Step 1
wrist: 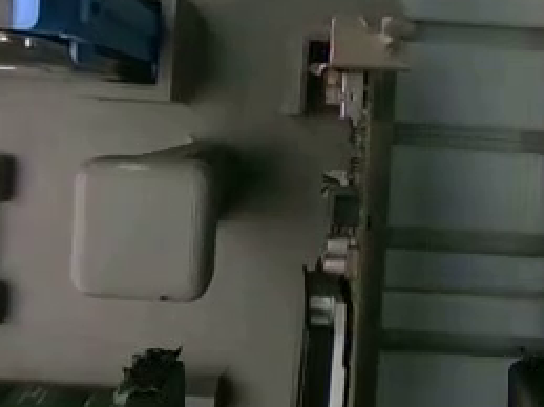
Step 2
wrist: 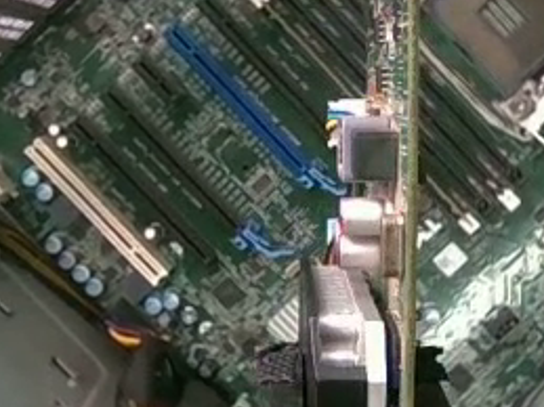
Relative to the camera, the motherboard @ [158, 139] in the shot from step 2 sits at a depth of 15.0 in.
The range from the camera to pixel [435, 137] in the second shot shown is 15.0 in.
